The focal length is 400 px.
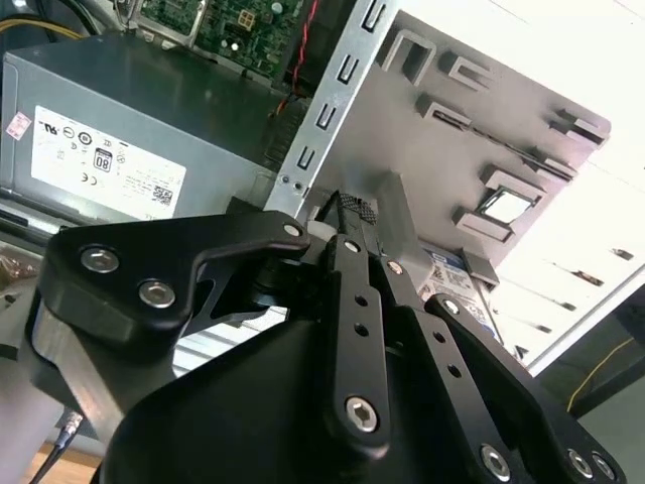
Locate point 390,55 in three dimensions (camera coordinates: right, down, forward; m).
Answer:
(0.049, -0.130, 0.282)

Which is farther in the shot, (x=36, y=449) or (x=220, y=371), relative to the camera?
(x=36, y=449)

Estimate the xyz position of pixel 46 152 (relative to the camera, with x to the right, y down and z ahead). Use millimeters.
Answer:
(-145, -45, 208)

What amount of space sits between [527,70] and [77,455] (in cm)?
103.3

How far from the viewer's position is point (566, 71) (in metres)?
0.320

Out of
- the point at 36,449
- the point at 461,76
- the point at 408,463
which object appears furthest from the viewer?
the point at 36,449

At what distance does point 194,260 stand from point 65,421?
1.582 ft

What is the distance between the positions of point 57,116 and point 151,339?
7.15 inches

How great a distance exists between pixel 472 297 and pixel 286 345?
299 mm

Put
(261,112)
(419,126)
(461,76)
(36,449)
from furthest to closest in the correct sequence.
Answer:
(36,449), (419,126), (461,76), (261,112)

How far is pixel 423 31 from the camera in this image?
0.996ft

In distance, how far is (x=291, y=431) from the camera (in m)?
0.066

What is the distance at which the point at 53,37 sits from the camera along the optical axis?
314mm

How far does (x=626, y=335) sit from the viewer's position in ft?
5.024

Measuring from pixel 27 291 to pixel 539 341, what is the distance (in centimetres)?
59.3

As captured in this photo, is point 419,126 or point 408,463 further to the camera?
point 419,126

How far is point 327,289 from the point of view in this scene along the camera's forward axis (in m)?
0.102

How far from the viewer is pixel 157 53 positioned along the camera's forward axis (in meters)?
0.272

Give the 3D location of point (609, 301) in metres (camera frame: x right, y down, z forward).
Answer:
(0.324, 0.071, 0.443)

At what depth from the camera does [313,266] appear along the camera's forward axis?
116mm

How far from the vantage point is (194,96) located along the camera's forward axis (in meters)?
0.241

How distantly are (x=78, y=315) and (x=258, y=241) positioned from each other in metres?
0.045

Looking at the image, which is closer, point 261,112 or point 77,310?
point 77,310
